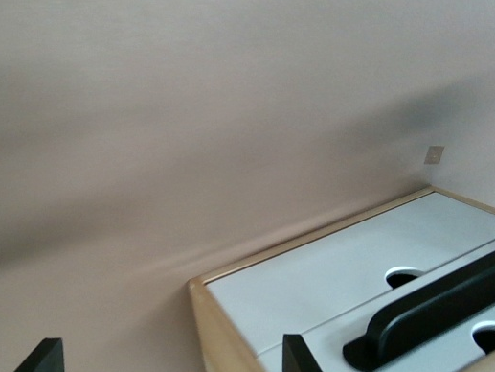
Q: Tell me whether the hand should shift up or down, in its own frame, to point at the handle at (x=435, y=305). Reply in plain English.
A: Move down.
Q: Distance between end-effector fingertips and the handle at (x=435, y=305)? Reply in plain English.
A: roughly 0.212 meters
